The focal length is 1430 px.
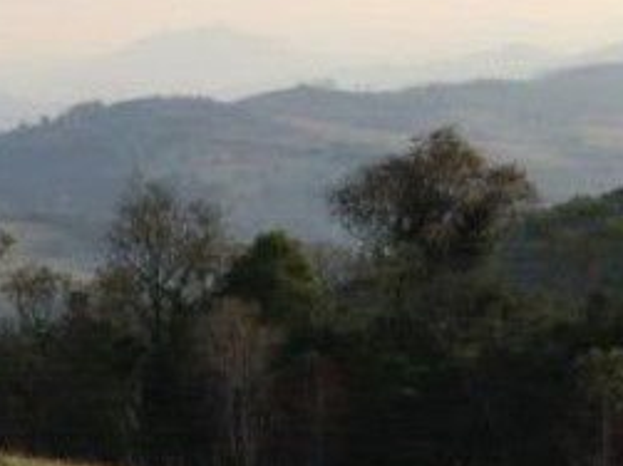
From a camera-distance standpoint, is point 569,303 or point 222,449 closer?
point 222,449

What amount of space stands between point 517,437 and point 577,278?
20.0m

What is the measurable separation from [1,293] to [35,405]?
13.1 m

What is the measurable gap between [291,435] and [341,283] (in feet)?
44.5

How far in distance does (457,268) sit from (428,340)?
15.8 feet

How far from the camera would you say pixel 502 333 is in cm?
4688

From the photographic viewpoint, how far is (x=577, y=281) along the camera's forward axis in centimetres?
6270

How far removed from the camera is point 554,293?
59.1 m

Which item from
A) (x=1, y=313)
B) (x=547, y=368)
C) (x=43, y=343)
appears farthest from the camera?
(x=1, y=313)

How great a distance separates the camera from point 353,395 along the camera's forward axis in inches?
1811

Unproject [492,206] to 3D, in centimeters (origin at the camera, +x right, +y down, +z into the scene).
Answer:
(614, -85, 5143)

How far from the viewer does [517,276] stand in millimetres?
71095

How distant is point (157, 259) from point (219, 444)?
10220mm

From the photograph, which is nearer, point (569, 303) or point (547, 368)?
point (547, 368)

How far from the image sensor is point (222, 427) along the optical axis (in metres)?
45.0

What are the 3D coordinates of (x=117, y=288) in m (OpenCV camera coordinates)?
(-7.11, 2.04, 52.72)

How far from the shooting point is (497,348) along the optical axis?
45658mm

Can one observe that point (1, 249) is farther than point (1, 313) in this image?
No

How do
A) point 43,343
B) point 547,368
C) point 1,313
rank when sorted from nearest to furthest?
point 547,368 < point 43,343 < point 1,313

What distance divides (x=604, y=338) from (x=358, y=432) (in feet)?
25.7

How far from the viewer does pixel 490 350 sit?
4558 cm

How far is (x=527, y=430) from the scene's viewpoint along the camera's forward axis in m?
43.6

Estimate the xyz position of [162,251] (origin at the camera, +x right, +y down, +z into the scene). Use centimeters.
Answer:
(-546, 67, 5284)
